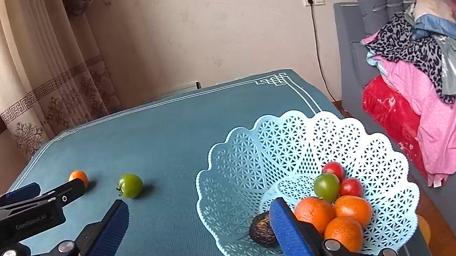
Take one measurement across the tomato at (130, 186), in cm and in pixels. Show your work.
True span ≈ 3.7 cm
Opposite edges: (117, 183), (143, 189)
Apparent span = √((143 − 117)² + (189 − 183)²) = 27 px
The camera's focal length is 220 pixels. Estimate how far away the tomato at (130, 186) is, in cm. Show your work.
Depth = focal length × true span ÷ apparent span = 220 × 3.7 ÷ 27 = 30.1 cm
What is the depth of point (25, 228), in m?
0.114
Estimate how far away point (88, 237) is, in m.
0.076
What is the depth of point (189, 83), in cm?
150.3
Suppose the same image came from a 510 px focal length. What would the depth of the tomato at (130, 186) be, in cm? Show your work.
Depth = focal length × true span ÷ apparent span = 510 × 3.7 ÷ 27 = 69.9 cm
